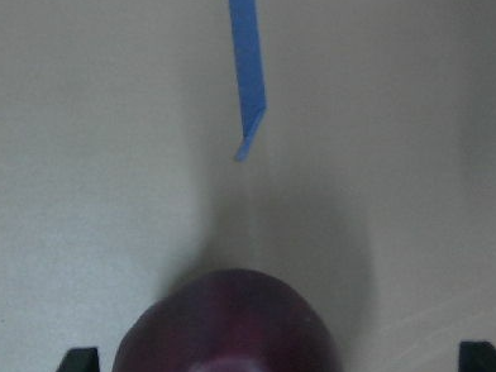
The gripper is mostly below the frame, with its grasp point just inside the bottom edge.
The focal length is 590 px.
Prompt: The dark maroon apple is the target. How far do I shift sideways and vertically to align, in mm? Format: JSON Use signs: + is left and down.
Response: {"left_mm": 12, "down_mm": 2}

